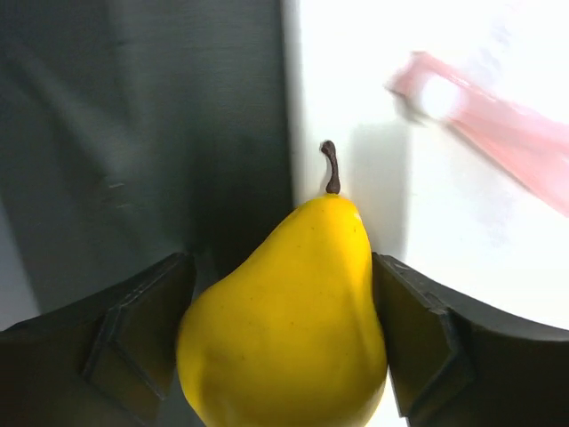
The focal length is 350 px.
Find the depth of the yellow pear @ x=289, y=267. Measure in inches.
4.7 in

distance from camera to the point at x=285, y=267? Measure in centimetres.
12.0 cm

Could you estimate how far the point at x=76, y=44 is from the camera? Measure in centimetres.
13.0 cm

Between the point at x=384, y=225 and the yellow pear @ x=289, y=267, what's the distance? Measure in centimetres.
5.0 cm

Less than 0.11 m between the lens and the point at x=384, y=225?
Nope

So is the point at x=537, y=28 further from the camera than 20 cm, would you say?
Nope

